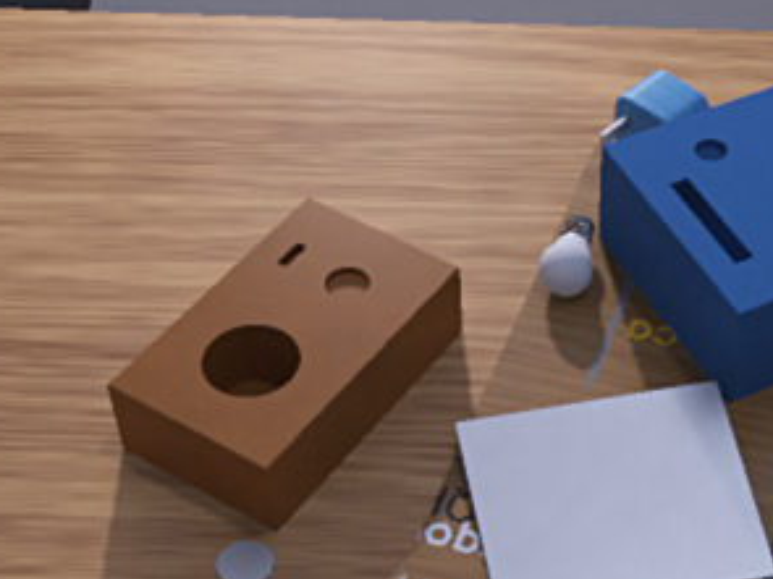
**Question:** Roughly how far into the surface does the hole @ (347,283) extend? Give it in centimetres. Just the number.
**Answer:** 0.3

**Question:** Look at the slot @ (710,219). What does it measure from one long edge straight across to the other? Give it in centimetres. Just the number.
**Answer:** 0.8

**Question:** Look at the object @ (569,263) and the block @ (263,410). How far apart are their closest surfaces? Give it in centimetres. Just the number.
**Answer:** 3.5

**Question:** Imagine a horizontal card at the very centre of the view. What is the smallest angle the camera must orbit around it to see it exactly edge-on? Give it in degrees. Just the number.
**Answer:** 45

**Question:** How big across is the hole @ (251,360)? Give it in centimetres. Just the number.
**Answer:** 3.5

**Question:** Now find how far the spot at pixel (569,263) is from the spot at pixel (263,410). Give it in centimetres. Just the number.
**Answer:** 13.9

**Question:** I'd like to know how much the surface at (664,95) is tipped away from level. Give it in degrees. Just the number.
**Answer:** 0

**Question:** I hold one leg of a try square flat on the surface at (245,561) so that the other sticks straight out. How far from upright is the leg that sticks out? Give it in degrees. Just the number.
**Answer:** 0

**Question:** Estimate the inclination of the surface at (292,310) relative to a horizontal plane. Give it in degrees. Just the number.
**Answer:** 0

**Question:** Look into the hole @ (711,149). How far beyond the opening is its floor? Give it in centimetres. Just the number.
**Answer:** 0.4

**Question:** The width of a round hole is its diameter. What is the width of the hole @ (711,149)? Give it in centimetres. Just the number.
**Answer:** 1.3

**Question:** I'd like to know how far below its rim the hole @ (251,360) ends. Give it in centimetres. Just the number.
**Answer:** 2.9

